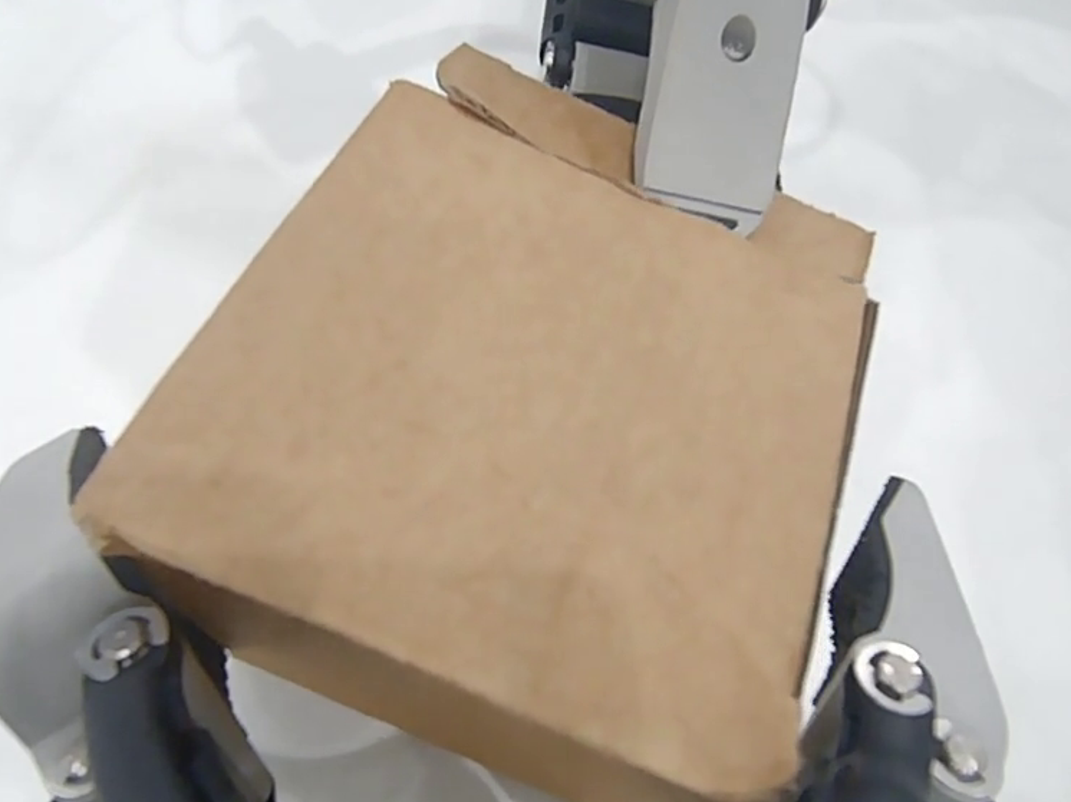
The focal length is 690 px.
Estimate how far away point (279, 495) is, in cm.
7.6
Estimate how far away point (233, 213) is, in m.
0.187
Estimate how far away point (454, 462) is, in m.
0.081
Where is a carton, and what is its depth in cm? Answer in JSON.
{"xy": [508, 432], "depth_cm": 8.5}
